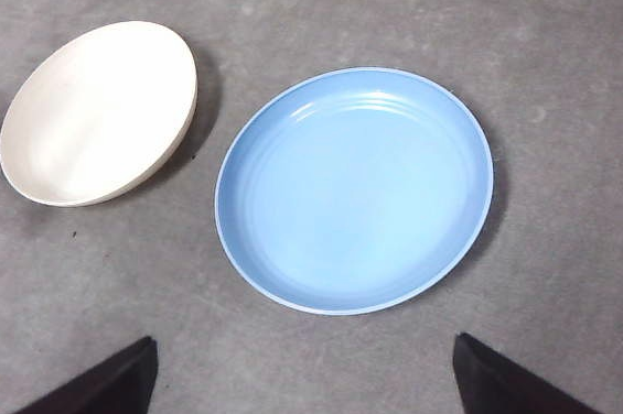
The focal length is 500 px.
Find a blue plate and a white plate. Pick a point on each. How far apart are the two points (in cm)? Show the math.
Blue plate: pixel (354, 188), depth ≈ 37.3 cm
White plate: pixel (98, 112), depth ≈ 47.8 cm
Offset in the image plane ≈ 24.9 cm
Depth offset = 47.8 - 37.3 = 10.5 cm
Straight-line distance = sqrt(offset in the image plane^2 + depth offset^2) = sqrt(24.9^2 + 10.5^2) = 27.0 cm
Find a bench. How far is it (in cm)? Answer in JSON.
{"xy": [298, 388], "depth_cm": 33.0}
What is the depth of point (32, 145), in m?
0.464
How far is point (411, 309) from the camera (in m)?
0.333
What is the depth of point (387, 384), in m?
0.317
